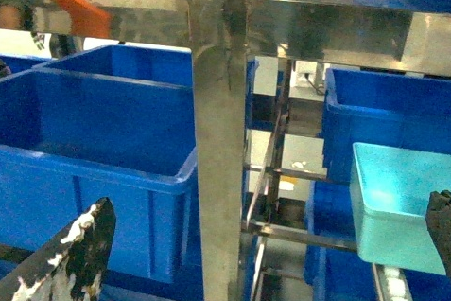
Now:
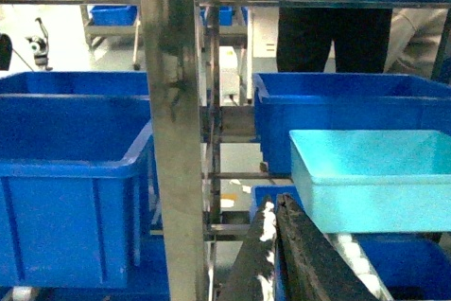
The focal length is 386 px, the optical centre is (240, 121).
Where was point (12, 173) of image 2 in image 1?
[82, 174]
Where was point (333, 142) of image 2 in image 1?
[401, 163]
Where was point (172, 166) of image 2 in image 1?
[213, 211]
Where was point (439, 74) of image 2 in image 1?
out of view
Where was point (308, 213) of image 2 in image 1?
[357, 239]
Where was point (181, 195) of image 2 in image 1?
[219, 236]
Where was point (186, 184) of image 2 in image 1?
[225, 228]
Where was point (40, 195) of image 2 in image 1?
[103, 196]
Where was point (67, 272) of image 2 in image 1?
[122, 262]
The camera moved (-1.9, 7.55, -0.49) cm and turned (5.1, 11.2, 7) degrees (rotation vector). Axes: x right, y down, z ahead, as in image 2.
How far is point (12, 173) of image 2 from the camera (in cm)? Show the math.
Match in image 1: (82, 174)
Lens distortion: small
Without the rotation = (82, 174) rotated by (-5.1, -11.2, -7) degrees = (-8, 244)
Parallax in y = 244 − 173 = 71 px
Pixels from centre = 244 − 121 = 123 px
Depth = (focal length × move down − pixels from centre × move ahead) / parallax = (386 × 7.55 − 123 × (-0.49)) / 71 = (2914.3 − (-60.27)) / 71 = 2974.57 / 71 = 41.9 cm
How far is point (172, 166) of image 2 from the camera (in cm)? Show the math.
Match in image 1: (213, 211)
Lens distortion: small
Without the rotation = (213, 211) rotated by (-5.1, -11.2, -7) degrees = (148, 259)
Parallax in y = 259 − 166 = 93 px
Pixels from centre = 259 − 121 = 138 px
Depth = (focal length × move down − pixels from centre × move ahead) / parallax = (386 × 7.55 − 138 × (-0.49)) / 93 = (2914.3 − (-67.62)) / 93 = 2981.92 / 93 = 32.1 cm
